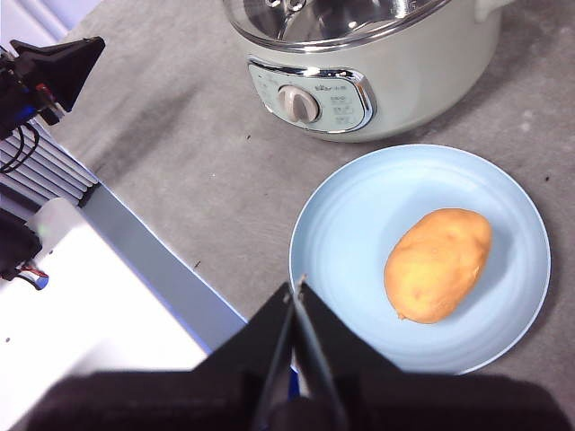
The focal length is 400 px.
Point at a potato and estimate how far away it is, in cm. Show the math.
Pixel: (437, 262)
Edge pixels: (396, 311), (478, 213)
Size in pixels = √((478 - 396)² + (311 - 213)²) = 128 px
True size ≈ 9.3 cm
Depth = focal length × true size / size in pixels = 400 × 9.3 / 128 = 29.1 cm
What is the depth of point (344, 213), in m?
0.378
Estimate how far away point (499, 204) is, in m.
0.334
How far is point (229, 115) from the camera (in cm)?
49.3
